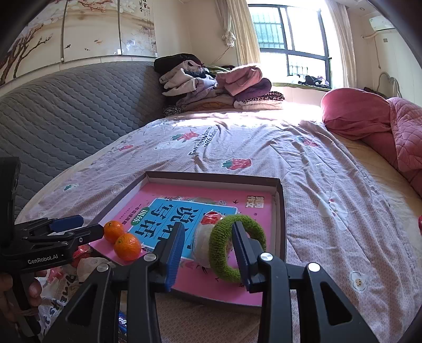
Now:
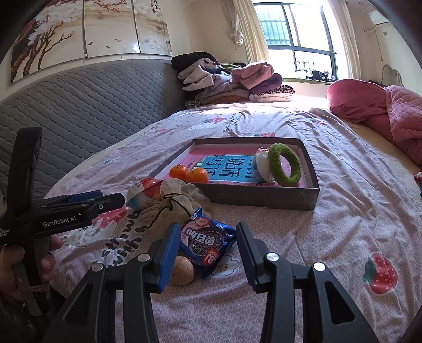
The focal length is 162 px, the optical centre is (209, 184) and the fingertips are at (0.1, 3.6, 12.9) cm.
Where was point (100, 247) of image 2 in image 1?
[48, 304]
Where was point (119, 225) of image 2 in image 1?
[60, 284]
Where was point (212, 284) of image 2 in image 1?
out of view
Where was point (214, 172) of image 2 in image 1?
[154, 231]
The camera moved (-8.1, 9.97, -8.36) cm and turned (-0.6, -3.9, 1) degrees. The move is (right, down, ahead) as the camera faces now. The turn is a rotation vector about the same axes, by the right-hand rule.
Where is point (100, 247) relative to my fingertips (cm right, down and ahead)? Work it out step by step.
In image 1: (48, 304)
Lens distortion: too large to triangulate
Depth ≈ 20.3 cm
Right of the camera ≈ -17.6 cm
Down from the camera ≈ 10.2 cm
From the fingertips = (right, down, depth) - fingertips = (-17.6, 10.2, 20.3) - (0.1, 3.6, 12.9) = (-17.7, 6.6, 7.4) cm
Between the fingers? no
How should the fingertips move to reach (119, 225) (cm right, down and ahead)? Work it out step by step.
In image 1: (60, 284)
Lens distortion: too large to triangulate
Depth ≈ 24.1 cm
Right of the camera ≈ -15.5 cm
Down from the camera ≈ 6.9 cm
From the fingertips = (right, down, depth) - fingertips = (-15.5, 6.9, 24.1) - (0.1, 3.6, 12.9) = (-15.6, 3.3, 11.2) cm
Between the fingers? no
